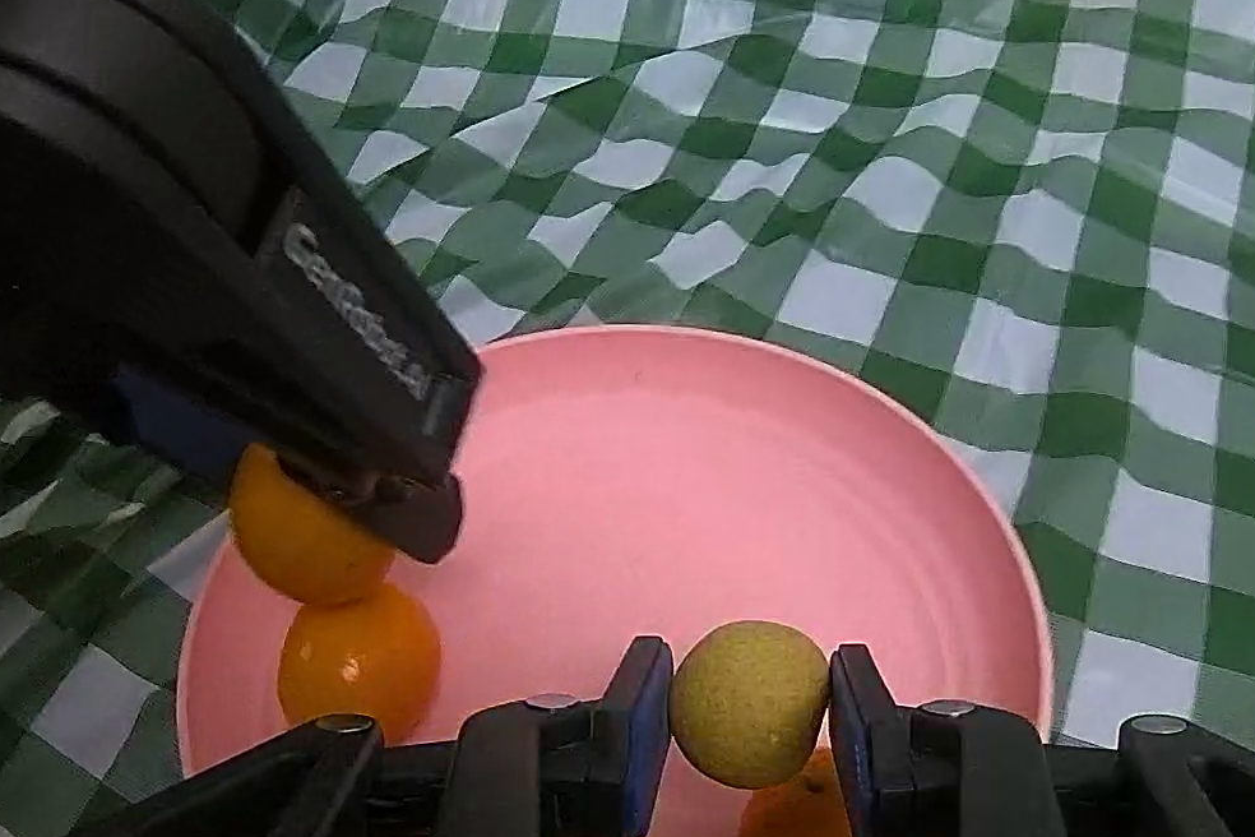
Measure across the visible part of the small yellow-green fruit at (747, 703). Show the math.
Real size ~ 2.5 cm
Opposite edges: (730, 788), (764, 621)
Size in the image = sqrt((764 - 730)**2 + (788 - 621)**2) = 170 px
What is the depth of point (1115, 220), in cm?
33.9
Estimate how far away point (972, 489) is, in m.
0.232
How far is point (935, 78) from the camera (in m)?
0.408
